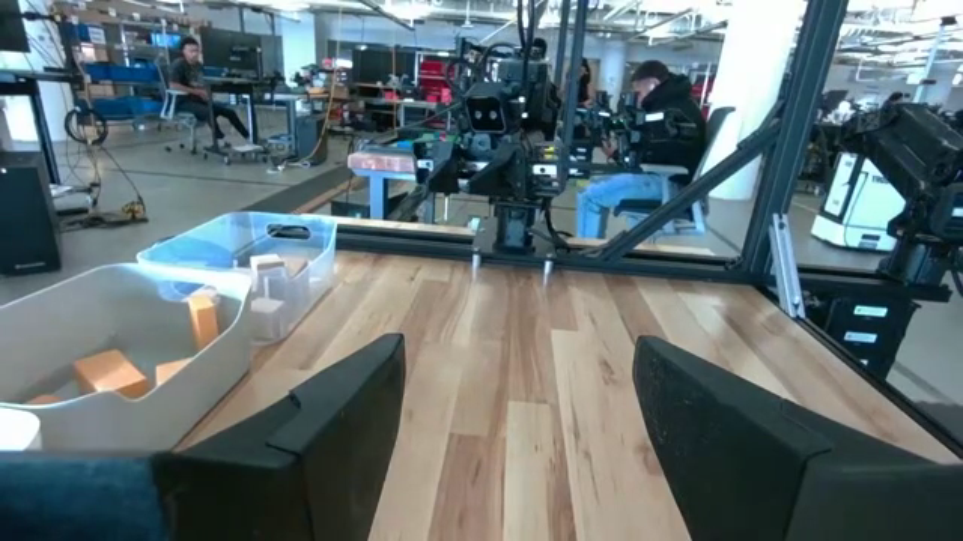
How far into the scene is the block seen at (106, 373), counting from the camera? (Unit: inches) Tell me briefly.

About 14.1 inches.

Is the block seen at (106, 373) on the left or right of the gripper as seen in the photo? Tell me briefly.

Left!

Along the gripper's own up/down axis, how far is the block seen at (106, 373) from the gripper's pointing line? (Unit: inches) Tell me briefly.

Approximately 5.3 inches down.

